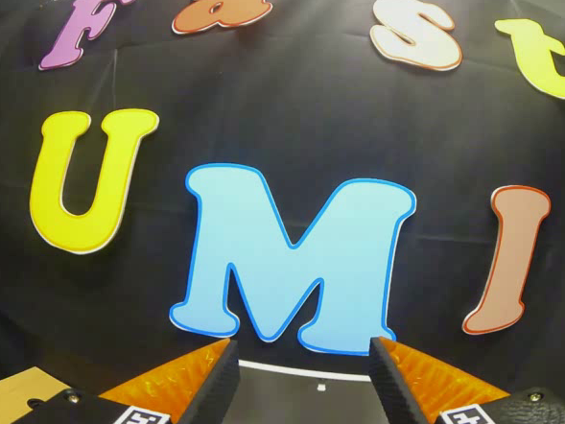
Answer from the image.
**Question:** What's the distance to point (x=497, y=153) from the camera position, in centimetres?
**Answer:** Estimated at 38.8 centimetres.

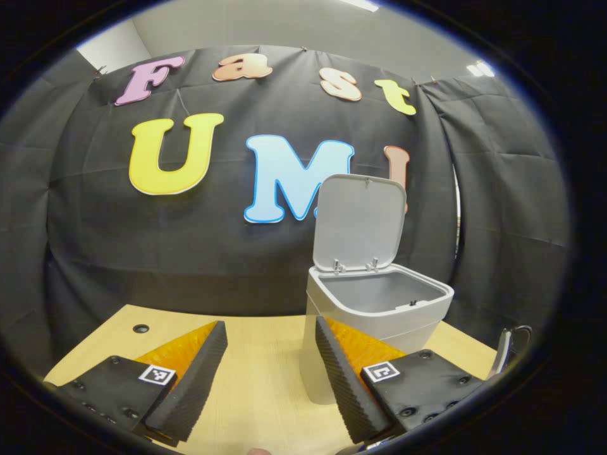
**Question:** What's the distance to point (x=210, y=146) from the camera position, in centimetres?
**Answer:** Estimated at 59.9 centimetres.

